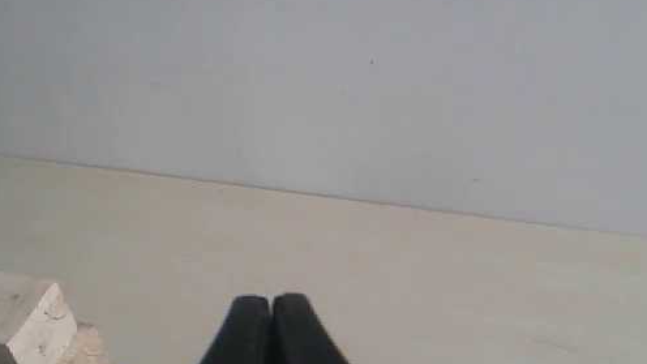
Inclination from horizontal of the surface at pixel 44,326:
90°
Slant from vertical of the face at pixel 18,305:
83°
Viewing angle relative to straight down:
53°
